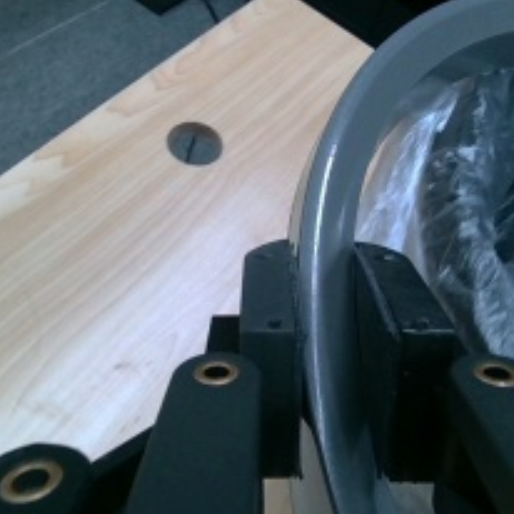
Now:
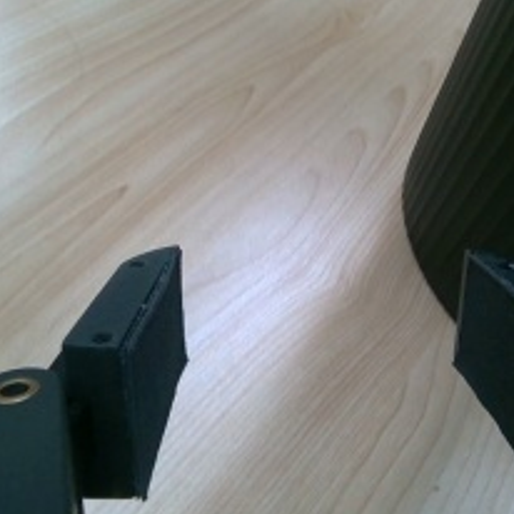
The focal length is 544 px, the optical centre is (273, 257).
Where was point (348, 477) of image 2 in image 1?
out of view
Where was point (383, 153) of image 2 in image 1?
hidden
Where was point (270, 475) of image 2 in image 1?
out of view
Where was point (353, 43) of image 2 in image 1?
hidden
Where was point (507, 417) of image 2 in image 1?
on the gripper
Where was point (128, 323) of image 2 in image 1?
on the gripper
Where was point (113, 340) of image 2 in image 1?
on the gripper
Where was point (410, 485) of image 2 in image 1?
out of view
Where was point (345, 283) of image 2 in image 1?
out of view
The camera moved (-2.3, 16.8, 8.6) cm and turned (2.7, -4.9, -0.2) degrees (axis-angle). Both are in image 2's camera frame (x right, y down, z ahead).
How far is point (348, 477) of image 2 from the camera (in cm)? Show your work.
Match in image 1: out of view, so can't triangulate
Depth by eye ~ 20.2 cm
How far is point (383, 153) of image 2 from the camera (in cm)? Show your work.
Match in image 1: hidden, so can't triangulate
Depth by eye ~ 29.3 cm
